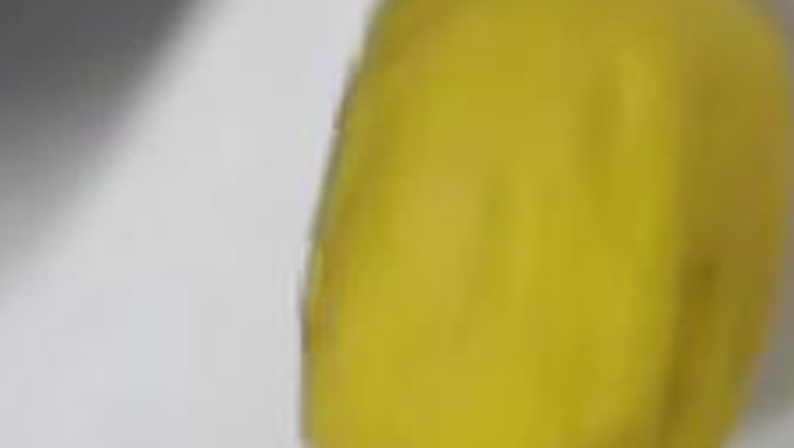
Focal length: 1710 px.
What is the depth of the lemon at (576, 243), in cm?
18.0
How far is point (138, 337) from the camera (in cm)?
22.4
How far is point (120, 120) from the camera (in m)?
0.216
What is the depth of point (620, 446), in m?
0.172
